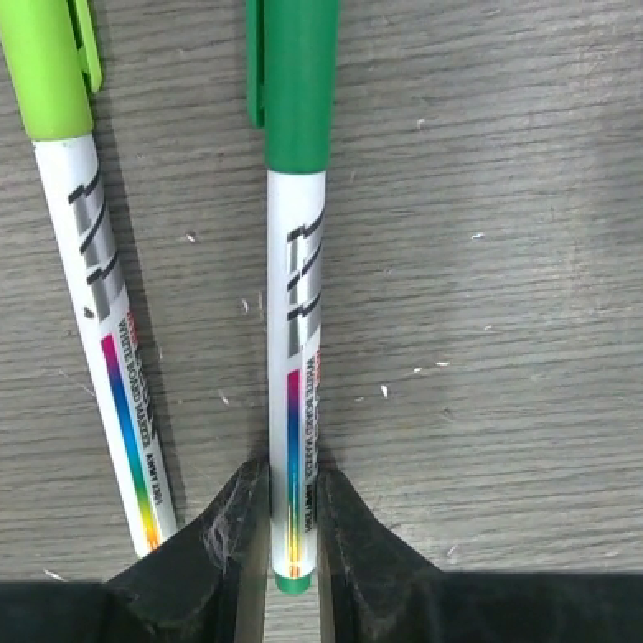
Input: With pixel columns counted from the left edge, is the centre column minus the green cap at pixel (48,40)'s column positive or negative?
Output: Positive
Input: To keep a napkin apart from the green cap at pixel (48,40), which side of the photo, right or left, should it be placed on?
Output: Right
